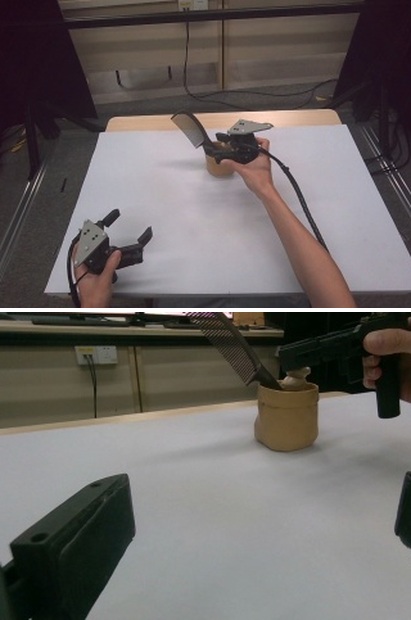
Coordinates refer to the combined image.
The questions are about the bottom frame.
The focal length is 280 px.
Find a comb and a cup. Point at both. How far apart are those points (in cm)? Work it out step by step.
Comb: at (234, 347), depth ≈ 32.2 cm
Cup: at (288, 415), depth ≈ 33.5 cm
Difference across the image ≈ 10.0 cm
Depth difference = 33.5 - 32.2 = 1.3 cm
Distance = √(difference across the image² + depth difference²) = √(10.0² + 1.3²) = 10.1 cm
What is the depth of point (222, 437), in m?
0.387
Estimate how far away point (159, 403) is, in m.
1.573
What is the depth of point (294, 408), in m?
0.332
